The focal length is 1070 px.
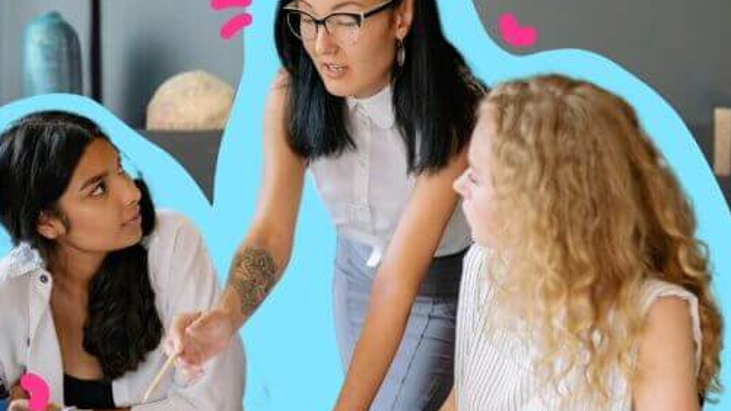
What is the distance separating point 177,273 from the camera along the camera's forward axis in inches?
77.0

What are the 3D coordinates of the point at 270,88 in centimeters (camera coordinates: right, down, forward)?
(-17, -21, 194)

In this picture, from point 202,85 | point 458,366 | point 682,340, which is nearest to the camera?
point 682,340

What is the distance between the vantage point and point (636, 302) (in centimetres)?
138

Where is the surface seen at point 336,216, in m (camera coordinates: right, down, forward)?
(-0.05, 0.02, 1.92)

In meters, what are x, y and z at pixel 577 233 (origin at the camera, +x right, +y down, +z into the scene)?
(0.28, 0.04, 1.43)

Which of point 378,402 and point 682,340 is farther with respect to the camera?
point 378,402

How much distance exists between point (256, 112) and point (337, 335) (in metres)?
0.43

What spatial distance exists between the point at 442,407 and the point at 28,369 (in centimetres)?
77

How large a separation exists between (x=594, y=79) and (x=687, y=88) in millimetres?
148

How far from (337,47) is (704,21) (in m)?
0.59

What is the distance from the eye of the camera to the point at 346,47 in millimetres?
1789

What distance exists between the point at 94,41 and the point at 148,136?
239 mm

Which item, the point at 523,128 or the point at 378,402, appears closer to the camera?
the point at 523,128

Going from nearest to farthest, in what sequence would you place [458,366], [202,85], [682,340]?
[682,340] → [458,366] → [202,85]

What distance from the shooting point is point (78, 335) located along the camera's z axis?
76.6 inches

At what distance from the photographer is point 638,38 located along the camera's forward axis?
174 cm

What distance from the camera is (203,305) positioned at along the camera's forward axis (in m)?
1.96

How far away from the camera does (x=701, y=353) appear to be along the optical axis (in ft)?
4.85

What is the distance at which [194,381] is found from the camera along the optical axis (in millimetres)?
1915

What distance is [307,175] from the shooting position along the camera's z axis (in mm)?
1930

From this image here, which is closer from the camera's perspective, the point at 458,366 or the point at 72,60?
the point at 458,366

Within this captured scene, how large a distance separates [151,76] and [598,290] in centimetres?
103
